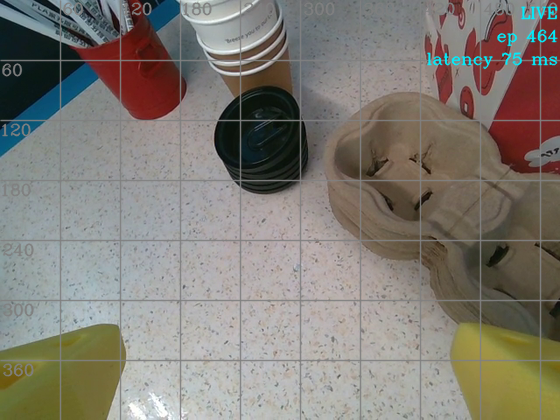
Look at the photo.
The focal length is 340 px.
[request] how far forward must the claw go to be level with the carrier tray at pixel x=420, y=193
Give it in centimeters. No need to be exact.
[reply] Approximately 18 cm.
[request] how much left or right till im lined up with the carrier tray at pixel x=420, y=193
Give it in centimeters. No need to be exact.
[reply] 11 cm right.
